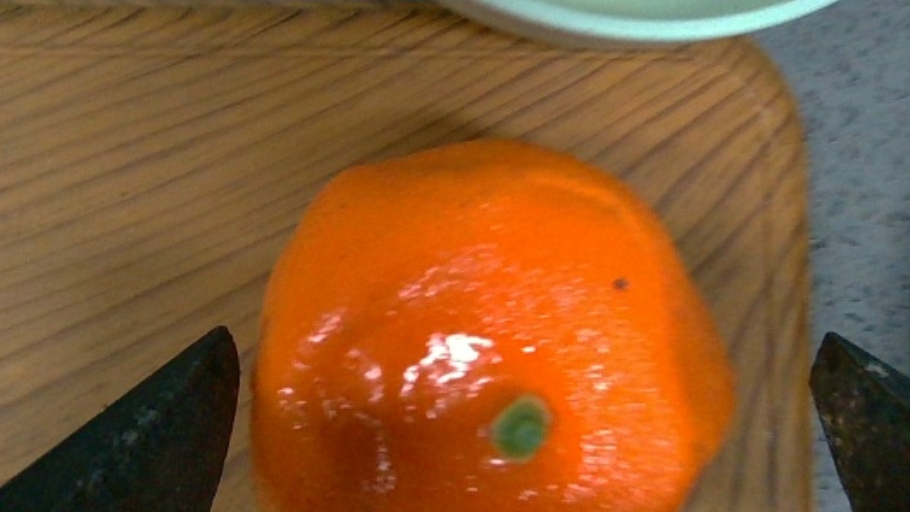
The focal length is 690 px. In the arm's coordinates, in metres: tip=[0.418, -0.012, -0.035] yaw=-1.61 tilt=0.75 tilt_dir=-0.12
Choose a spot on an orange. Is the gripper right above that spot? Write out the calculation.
Orange: pixel (493, 385)
Spot straight below the gripper: (525, 355)
Offset right in the image: about -0.008 m
Offset up in the image: about -0.004 m
Image right, in the arm's axes = (cos(yaw), sin(yaw)) = (cos(-1.61), sin(-1.61)) = (-0.039, -0.999)
Image up, in the arm's axes = (-sin(yaw), cos(yaw)) = (0.999, -0.039)
Move = offset right * image right + offset up * image up = -0.008 * (-0.039, -0.999) + (-0.004) * (0.999, -0.039) = (-0.004, 0.008) m
New position = tip + move = (0.418, -0.012) + (-0.004, 0.008) = (0.414, -0.004) m
Distance to move = sqrt((-0.004)^2 + 0.008^2) = 0.009 m
Lined up (within 0.02 m)? 0.009 < 0.02, so yes
